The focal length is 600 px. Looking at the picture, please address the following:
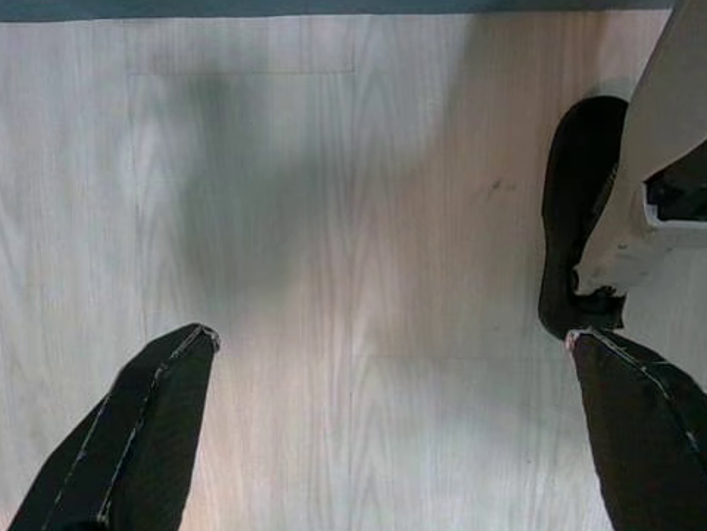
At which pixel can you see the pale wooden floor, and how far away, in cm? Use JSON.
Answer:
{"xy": [316, 227], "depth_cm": 53.9}

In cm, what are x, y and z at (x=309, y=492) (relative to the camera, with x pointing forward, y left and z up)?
(58.3, 4.4, -22.2)

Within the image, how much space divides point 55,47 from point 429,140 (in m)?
0.344

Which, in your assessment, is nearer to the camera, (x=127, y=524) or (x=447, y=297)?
(x=127, y=524)

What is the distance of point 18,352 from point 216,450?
21.5 centimetres

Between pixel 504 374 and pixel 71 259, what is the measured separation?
418 mm

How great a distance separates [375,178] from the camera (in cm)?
52.8

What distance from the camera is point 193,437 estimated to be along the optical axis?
0.317 ft

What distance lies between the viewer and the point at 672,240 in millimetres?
322

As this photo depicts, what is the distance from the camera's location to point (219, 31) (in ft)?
1.699

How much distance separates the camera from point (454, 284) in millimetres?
537

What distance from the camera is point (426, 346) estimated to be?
55.2cm

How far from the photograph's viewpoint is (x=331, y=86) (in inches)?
20.55

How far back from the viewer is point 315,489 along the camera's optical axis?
0.583m

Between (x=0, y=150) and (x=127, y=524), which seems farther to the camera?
(x=0, y=150)

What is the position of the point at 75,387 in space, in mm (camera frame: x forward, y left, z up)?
(578, 271, -119)

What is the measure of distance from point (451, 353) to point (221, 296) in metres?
0.219
